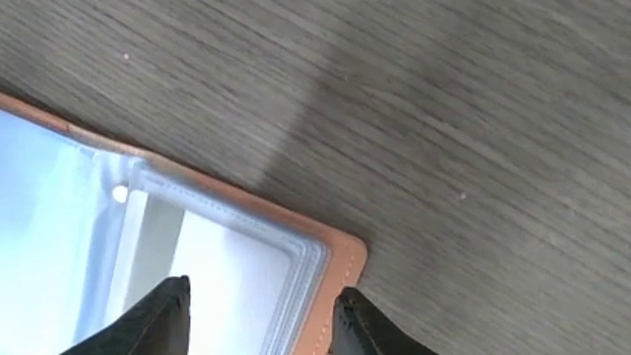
| fingertip-to-tan leather cover seen at (347,252) lateral offset | Right 2.6 centimeters |
| the tan leather cover seen at (347,252) axial distance ahead of gripper | 2.5 centimeters |
